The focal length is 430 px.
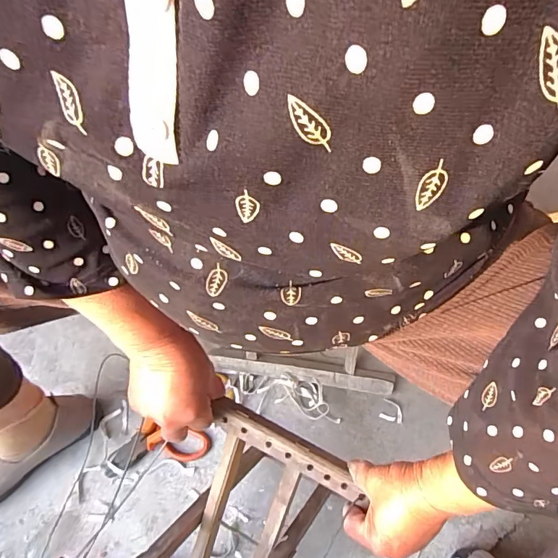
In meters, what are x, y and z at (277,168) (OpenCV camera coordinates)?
(0.001, -0.038, 0.158)

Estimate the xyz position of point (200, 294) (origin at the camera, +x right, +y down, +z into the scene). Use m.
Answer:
(-0.043, 0.010, 0.264)

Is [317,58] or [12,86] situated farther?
[12,86]

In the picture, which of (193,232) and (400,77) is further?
(193,232)

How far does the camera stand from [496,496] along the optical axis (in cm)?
26.3

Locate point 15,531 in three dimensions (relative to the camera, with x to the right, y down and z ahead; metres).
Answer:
(-0.361, 0.357, 0.634)

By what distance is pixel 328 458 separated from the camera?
0.427 m

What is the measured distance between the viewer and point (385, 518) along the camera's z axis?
0.335 m

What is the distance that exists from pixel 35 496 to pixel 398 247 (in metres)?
0.697

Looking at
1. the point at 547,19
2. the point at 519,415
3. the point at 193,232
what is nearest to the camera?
the point at 547,19

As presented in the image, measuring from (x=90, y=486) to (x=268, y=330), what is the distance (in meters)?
0.522

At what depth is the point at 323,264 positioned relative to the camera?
204mm

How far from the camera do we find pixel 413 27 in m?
0.111

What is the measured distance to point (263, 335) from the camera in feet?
0.941

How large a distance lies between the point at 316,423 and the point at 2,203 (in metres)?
0.473

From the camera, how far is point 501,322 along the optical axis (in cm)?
28.3

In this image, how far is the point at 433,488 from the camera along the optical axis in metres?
0.307

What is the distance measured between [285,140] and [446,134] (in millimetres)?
51

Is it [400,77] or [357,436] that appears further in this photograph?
[357,436]

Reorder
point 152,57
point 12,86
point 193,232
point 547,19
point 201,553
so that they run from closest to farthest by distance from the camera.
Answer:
point 547,19, point 152,57, point 12,86, point 193,232, point 201,553

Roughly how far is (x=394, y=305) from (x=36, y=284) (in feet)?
0.851

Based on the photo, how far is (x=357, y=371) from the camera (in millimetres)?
639

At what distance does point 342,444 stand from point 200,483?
21.1cm
